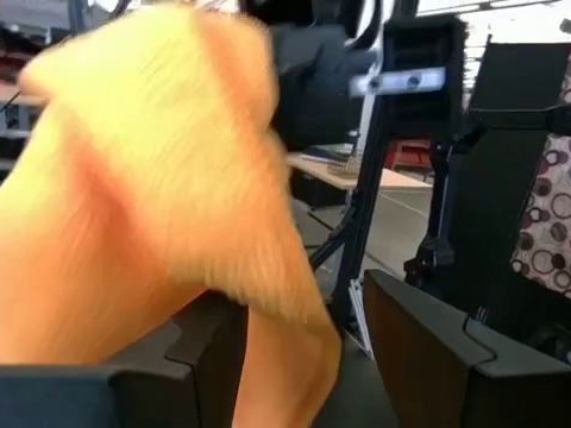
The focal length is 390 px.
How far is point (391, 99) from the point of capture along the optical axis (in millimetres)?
209

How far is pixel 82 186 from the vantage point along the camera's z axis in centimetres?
9.8

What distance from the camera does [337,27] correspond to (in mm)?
188

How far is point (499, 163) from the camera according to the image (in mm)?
2367

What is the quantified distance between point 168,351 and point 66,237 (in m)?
0.054

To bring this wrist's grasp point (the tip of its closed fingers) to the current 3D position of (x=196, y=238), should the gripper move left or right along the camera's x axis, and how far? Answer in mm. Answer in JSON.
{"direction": "left", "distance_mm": 27}

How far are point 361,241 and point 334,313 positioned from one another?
0.172m

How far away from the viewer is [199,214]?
3.64 inches

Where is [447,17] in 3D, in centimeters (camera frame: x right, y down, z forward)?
(7.9, -9.6, 19.0)

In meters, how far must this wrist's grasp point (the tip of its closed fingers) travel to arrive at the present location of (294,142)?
0.094

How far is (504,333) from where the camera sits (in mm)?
2354

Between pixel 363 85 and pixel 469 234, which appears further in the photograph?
pixel 469 234

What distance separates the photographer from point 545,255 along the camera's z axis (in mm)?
2170

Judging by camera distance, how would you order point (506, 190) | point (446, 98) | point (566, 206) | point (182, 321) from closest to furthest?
point (182, 321)
point (446, 98)
point (566, 206)
point (506, 190)

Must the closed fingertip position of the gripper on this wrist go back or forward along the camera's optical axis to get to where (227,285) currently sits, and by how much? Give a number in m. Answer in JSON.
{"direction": "back", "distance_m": 0.020}

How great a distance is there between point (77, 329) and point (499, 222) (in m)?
2.653

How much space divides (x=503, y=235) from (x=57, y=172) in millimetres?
2652

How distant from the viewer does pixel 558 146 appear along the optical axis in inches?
83.12

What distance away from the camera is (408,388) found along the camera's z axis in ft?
0.259

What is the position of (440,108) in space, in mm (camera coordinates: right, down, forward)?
(81, -55, 205)

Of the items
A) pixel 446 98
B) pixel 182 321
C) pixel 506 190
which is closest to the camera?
pixel 182 321

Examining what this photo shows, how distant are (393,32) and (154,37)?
136 millimetres

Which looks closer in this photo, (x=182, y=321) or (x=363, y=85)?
(x=182, y=321)

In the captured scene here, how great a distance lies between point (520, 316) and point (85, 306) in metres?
2.659

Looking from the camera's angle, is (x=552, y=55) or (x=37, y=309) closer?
(x=37, y=309)

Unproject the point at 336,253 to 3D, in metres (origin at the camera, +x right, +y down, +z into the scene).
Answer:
(0.103, 0.082, 0.800)

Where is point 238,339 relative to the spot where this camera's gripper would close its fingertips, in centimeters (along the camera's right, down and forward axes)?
(-1.7, 0.8, -2.4)
